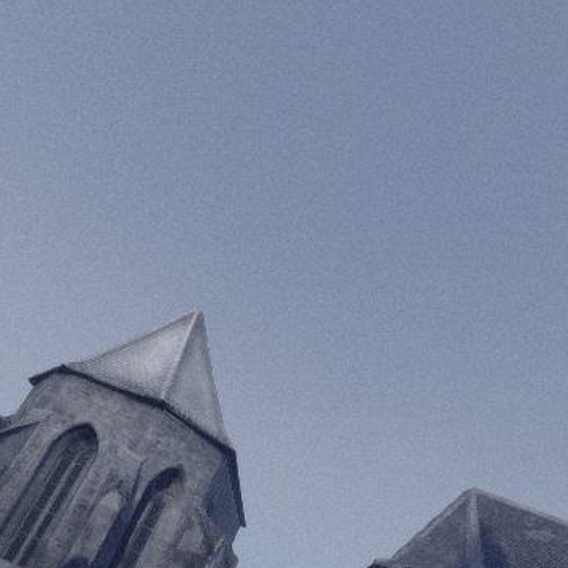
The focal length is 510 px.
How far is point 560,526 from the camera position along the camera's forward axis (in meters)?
19.2

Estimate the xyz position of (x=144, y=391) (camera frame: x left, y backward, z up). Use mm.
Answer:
(3714, -13387, -2999)

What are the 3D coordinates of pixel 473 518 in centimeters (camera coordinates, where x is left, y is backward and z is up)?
(-719, -1830, -903)

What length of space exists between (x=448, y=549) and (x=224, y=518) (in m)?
8.11

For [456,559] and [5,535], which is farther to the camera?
[456,559]

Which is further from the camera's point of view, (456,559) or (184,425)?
(456,559)

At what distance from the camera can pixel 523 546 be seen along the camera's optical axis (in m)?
17.4

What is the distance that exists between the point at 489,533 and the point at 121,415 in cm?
1390

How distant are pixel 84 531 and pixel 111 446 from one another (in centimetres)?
249

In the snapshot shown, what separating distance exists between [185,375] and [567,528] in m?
16.4

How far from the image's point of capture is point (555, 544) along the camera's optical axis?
18.0 metres

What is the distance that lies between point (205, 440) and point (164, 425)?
1.44 m

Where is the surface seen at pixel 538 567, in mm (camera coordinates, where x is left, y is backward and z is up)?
(-8797, -16460, -9912)

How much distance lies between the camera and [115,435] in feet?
41.8

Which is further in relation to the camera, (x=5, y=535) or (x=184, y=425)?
(x=184, y=425)

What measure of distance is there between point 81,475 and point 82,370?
2.76 m

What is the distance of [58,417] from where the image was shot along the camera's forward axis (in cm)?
1287

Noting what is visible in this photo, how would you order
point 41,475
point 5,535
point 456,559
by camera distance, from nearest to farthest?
1. point 5,535
2. point 41,475
3. point 456,559

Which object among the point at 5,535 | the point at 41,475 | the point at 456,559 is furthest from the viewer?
the point at 456,559

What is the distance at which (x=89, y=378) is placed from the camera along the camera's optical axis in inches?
532

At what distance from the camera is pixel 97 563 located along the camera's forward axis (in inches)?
441

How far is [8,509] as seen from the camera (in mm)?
11533

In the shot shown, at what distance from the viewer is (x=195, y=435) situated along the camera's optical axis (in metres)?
13.8
